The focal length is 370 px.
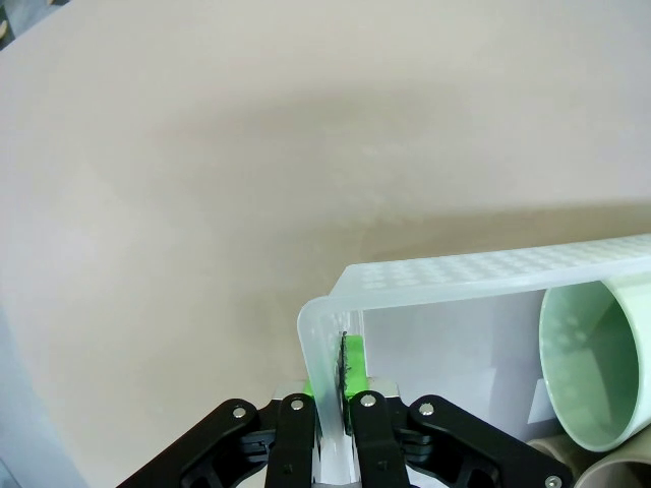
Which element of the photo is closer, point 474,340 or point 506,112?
point 506,112

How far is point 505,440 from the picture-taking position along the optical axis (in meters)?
0.08

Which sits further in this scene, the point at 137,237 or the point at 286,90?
the point at 137,237

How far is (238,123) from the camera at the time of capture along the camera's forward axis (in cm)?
17.2

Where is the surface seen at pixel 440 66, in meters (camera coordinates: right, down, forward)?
(0.055, -0.087, 0.155)

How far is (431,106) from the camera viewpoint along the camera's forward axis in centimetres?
16.0

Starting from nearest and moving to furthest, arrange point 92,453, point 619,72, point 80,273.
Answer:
1. point 619,72
2. point 80,273
3. point 92,453

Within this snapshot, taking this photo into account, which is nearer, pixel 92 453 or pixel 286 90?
pixel 286 90

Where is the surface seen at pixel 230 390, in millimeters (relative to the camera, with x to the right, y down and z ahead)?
(-57, 86, 207)

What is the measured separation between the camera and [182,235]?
0.19 metres

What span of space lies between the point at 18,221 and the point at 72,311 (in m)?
0.08

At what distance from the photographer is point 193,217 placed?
0.609ft

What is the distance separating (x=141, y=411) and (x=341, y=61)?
255 millimetres

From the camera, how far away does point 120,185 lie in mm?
187

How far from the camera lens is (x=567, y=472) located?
6.5cm

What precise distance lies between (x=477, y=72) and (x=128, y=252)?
0.693 ft

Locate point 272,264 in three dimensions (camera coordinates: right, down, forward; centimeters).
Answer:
(-2.7, 0.8, 18.5)

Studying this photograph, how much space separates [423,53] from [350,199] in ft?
0.26

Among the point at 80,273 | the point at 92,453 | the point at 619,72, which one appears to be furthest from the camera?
the point at 92,453

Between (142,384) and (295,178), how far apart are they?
6.74 inches

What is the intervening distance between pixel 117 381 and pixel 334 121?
22.2 centimetres

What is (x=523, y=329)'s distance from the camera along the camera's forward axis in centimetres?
18.4

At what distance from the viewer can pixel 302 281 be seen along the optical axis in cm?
18.5
